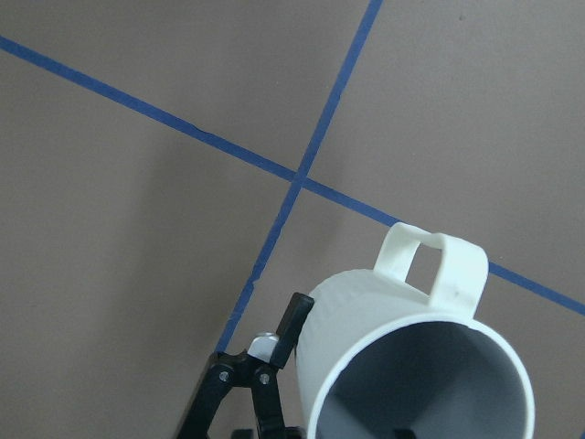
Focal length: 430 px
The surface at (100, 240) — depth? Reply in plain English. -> From the lens, the surface at (100, 240) is about 375 mm away.
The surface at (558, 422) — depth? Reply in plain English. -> From the lens, the surface at (558, 422) is about 440 mm away.
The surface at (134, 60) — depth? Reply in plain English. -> From the lens, the surface at (134, 60) is about 355 mm away.
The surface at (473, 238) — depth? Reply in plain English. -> From the lens, the surface at (473, 238) is about 403 mm away.
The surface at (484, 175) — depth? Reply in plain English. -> From the lens, the surface at (484, 175) is about 394 mm away.
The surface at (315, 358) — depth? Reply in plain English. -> From the lens, the surface at (315, 358) is about 180 mm away.
